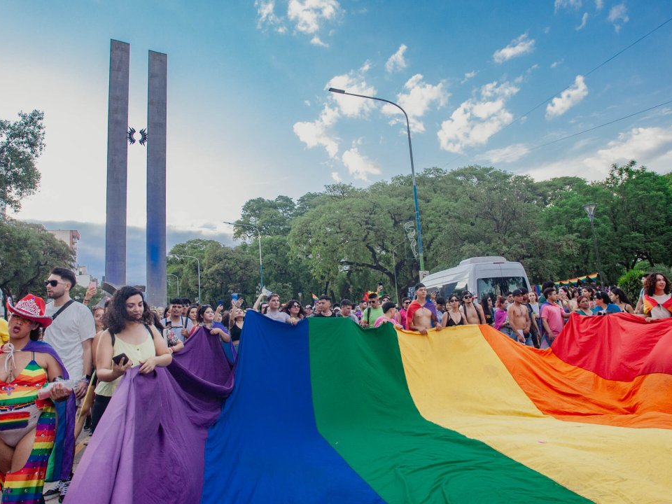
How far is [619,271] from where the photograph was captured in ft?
107

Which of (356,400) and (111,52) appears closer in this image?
(356,400)

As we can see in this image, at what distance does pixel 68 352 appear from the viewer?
4.86 m

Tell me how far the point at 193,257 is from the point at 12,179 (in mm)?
44676

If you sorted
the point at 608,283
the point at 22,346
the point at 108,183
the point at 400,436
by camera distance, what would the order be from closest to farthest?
the point at 22,346
the point at 400,436
the point at 108,183
the point at 608,283

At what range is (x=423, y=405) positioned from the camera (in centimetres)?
599

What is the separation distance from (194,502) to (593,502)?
3216 millimetres

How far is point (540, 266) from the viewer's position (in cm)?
2417

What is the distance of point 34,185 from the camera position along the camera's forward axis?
1999cm

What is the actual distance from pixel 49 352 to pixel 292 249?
31.7 metres

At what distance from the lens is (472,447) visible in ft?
14.8

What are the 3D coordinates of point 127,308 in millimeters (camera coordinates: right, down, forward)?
(-1872, 510, 4209)

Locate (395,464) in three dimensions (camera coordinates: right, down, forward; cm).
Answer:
(58, 205, 430)

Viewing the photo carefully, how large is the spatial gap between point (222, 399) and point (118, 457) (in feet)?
7.06

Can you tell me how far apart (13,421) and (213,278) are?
52.4 meters

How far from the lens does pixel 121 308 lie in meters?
4.20

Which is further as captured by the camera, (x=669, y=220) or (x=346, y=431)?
(x=669, y=220)

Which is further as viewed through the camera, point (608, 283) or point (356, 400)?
point (608, 283)

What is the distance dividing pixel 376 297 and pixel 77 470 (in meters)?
6.57

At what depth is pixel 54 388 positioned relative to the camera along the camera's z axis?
3522mm

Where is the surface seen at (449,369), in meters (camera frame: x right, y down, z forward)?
(1.68, 1.72, 6.48)

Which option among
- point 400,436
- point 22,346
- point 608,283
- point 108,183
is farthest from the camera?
point 608,283

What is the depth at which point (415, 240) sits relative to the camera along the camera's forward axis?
29093 mm
